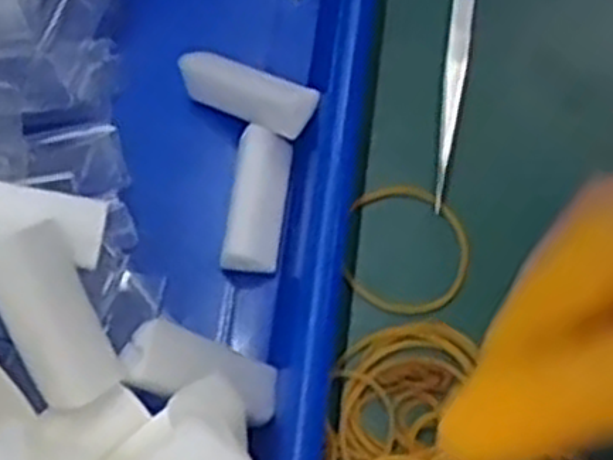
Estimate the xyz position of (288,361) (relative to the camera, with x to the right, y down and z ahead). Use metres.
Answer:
(-0.005, 0.039, 0.299)

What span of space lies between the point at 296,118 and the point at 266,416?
95mm

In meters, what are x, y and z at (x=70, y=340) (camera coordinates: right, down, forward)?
(-0.058, 0.028, 0.255)

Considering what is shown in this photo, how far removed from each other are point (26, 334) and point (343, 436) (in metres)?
0.103

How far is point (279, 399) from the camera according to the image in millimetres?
293

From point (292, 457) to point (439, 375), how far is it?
0.198 feet

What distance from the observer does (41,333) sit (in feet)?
0.830

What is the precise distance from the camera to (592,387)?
0.542 feet

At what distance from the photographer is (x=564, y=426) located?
16.5 centimetres

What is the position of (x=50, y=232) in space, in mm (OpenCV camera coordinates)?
(-64, 1, 259)

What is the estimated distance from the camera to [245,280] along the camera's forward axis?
0.328 metres

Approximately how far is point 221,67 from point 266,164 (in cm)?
3.8

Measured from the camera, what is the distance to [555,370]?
16.8 cm

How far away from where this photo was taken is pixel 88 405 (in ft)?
0.846

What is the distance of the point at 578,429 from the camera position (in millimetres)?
164

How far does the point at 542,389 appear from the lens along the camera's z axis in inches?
6.58
